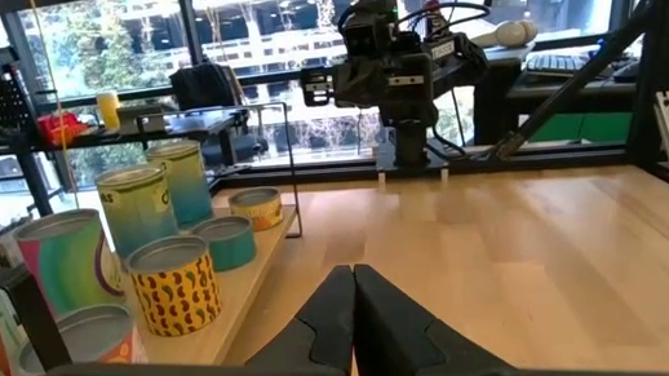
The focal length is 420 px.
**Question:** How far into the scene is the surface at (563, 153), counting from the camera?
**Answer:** 74 cm

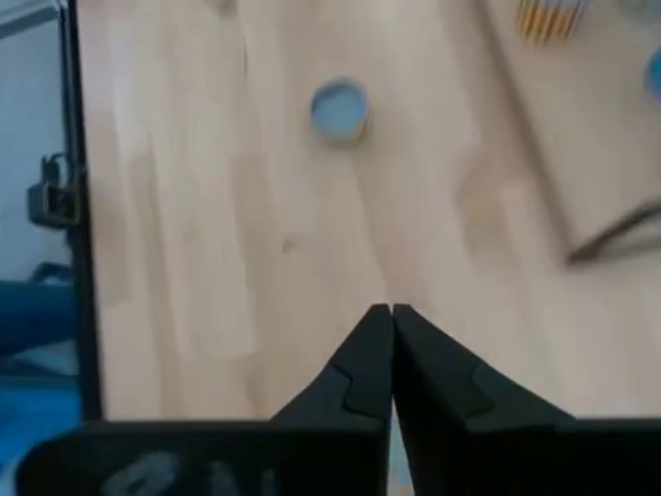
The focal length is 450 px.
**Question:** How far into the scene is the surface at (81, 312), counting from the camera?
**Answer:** 54 cm

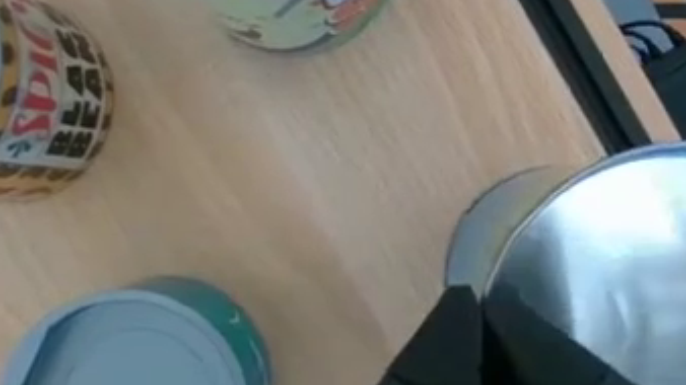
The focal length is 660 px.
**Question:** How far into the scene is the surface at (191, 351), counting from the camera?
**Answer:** 18 cm

